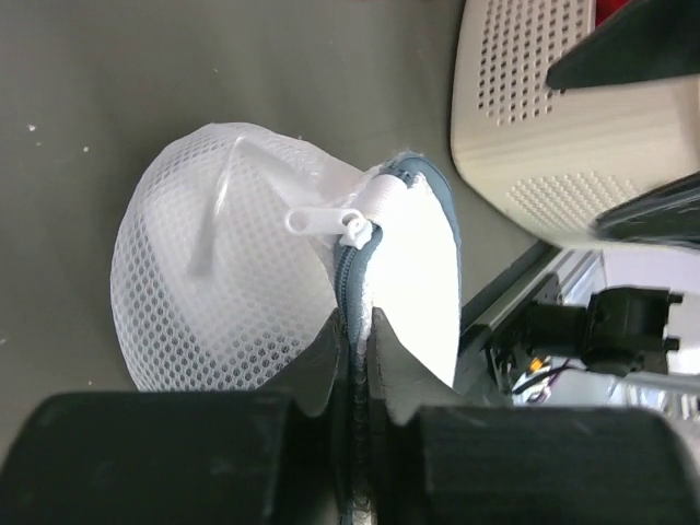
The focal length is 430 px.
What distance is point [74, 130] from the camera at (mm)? 196mm
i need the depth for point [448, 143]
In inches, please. 16.2in
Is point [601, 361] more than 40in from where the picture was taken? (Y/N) N
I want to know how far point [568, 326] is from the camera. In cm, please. 46.4cm
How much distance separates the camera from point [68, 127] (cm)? 19.4cm
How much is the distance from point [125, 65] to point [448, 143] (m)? 0.287m
